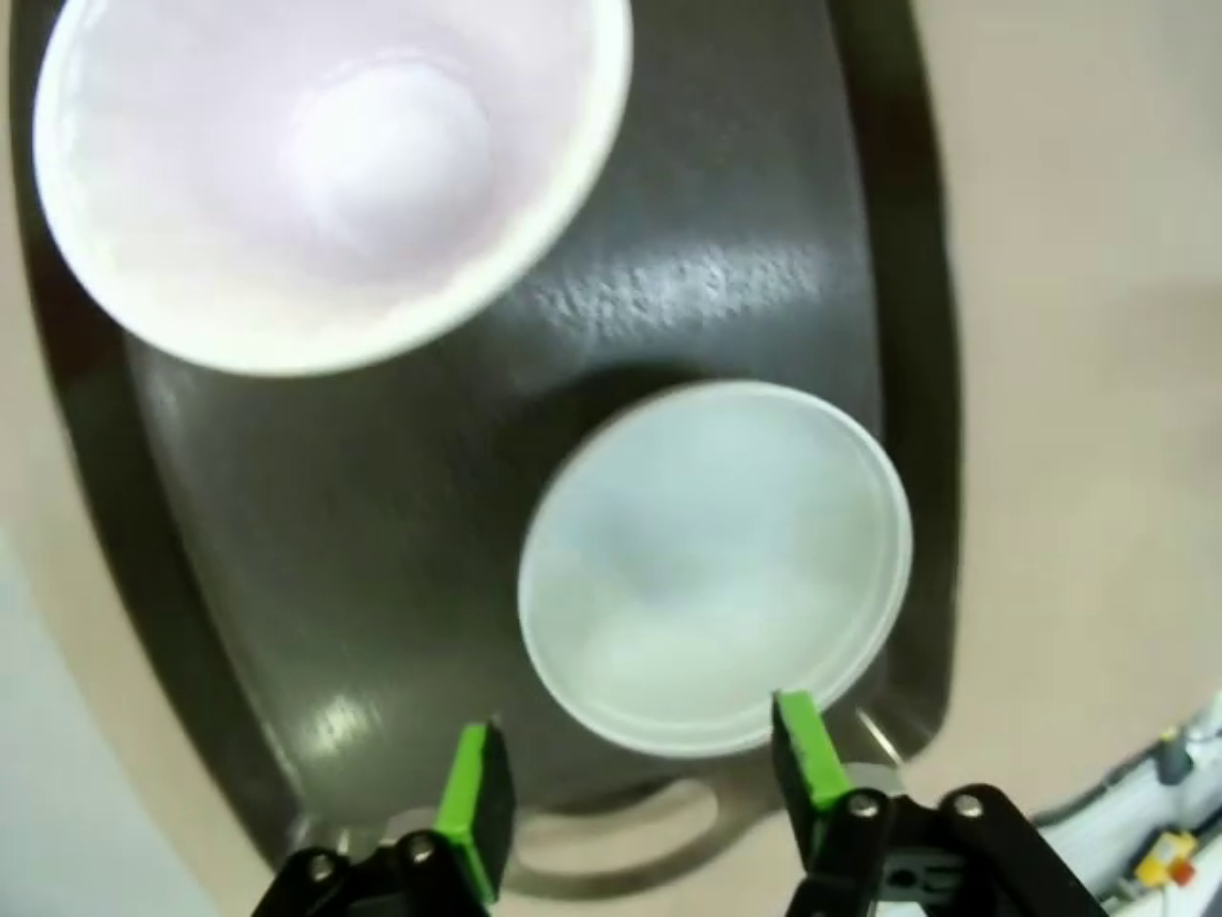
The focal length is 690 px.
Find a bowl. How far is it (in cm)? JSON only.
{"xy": [716, 562], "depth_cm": 23.3}
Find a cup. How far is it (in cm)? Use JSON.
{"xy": [327, 161], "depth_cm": 17.8}
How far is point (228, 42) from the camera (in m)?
0.110
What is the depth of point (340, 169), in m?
0.180
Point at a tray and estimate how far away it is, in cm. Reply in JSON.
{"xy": [384, 575], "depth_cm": 22.0}
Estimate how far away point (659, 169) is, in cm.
19.8
